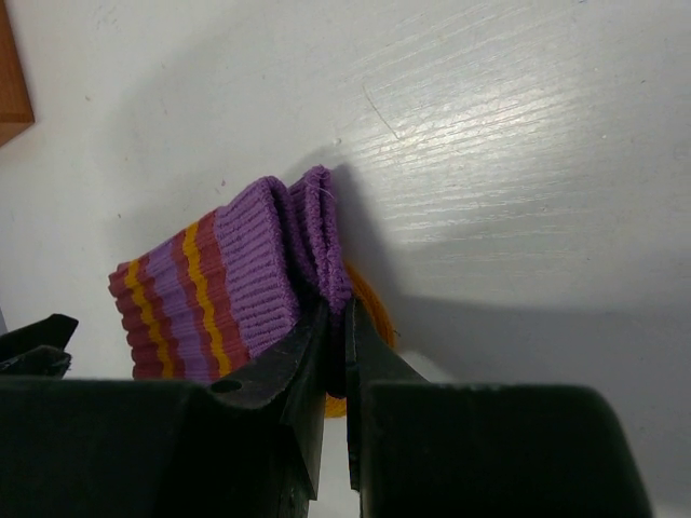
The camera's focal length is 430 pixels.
need distance the surface at 110,36 to the surface at 249,41
Measure in mm. Answer: 121 mm.
Tell me the distance from the camera to the surface at 317,254. Measure in mm. Answer: 138 mm.
the surface at 166,214 or the surface at 455,55 nearer to camera Answer: The surface at 455,55.
